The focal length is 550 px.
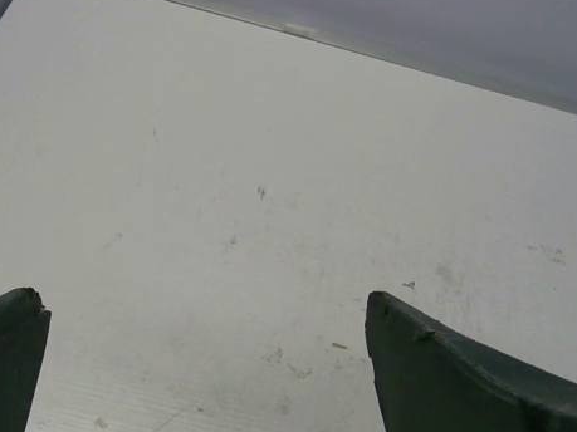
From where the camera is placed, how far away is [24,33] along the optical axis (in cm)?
53.9

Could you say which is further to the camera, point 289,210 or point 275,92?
point 275,92

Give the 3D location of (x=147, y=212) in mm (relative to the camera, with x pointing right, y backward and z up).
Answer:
(-123, -465, 3)

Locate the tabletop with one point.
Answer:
(257, 182)

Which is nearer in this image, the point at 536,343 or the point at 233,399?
the point at 233,399

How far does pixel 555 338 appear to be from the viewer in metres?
0.50

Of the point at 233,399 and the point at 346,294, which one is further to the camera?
the point at 346,294

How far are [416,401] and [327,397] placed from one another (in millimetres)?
323

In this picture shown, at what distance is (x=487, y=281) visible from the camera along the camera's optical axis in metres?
0.51

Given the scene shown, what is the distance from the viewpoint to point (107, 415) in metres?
0.37

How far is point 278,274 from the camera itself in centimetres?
46.5

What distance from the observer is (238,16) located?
2.128 feet

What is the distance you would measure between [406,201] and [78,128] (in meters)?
0.32

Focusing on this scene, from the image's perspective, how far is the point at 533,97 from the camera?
0.70 m

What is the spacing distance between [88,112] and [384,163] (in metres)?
0.29

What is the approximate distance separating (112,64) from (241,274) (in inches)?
10.37

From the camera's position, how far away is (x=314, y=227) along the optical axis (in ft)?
1.64

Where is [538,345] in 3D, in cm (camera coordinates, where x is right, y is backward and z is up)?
(21.3, -49.1, -11.3)
